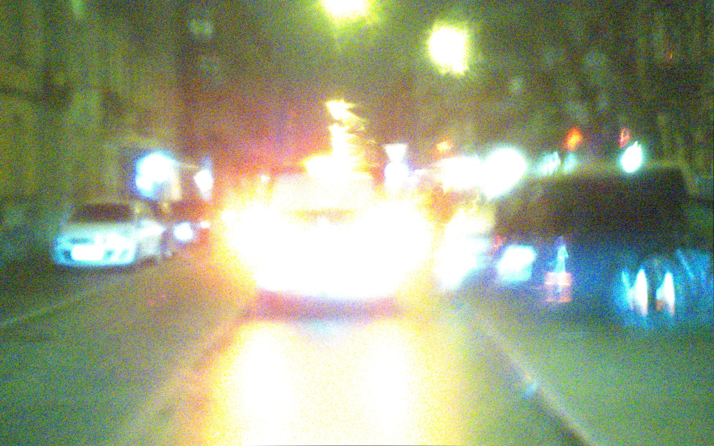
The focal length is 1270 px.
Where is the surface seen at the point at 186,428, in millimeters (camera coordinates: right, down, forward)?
(-1100, 1372, 8360)

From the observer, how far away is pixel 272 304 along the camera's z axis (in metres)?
16.0

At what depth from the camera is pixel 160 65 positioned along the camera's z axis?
53.8 metres

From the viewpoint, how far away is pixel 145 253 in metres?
25.6

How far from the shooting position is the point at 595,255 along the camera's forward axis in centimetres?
1455

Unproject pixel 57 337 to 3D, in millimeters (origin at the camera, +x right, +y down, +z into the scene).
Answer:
(-3149, 1252, 13514)

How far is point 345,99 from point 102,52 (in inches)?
481

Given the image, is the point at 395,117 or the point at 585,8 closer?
the point at 585,8

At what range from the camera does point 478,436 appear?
8266 millimetres

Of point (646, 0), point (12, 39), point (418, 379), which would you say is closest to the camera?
point (418, 379)

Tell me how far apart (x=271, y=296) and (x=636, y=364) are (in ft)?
19.5

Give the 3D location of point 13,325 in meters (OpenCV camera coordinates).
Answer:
(-4.02, 1.25, 15.00)

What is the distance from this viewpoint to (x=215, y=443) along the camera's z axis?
308 inches

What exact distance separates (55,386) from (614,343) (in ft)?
20.5

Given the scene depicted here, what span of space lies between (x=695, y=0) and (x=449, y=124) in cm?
1190

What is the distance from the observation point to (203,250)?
132 ft

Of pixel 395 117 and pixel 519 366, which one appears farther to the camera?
pixel 395 117

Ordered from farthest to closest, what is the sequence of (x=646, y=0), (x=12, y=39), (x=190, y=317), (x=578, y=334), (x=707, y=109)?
(x=707, y=109) → (x=646, y=0) → (x=12, y=39) → (x=190, y=317) → (x=578, y=334)

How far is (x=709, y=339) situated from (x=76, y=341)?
21.5 ft

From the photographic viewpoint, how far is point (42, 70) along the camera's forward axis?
33744 mm

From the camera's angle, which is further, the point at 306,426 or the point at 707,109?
the point at 707,109

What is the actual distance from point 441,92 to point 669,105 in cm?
987

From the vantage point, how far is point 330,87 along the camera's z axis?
166 ft
